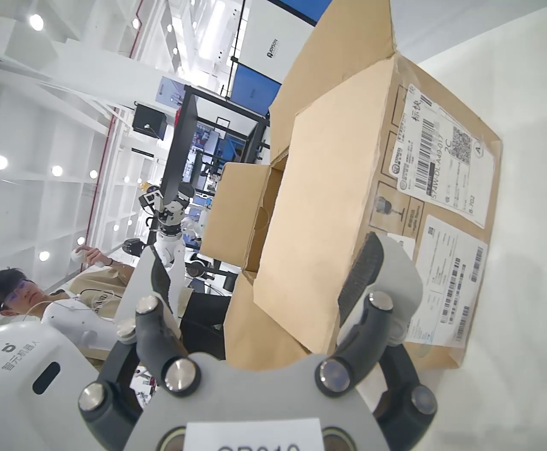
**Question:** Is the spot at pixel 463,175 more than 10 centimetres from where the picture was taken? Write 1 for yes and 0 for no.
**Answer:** 1

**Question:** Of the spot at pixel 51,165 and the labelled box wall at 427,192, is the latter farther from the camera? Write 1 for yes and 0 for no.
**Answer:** 0

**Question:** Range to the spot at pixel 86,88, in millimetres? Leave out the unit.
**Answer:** 3172

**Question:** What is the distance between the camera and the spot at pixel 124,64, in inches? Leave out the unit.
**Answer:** 126.4

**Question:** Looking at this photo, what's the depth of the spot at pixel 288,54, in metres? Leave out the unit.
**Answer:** 2.658

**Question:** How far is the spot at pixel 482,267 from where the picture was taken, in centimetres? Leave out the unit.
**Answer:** 18.2

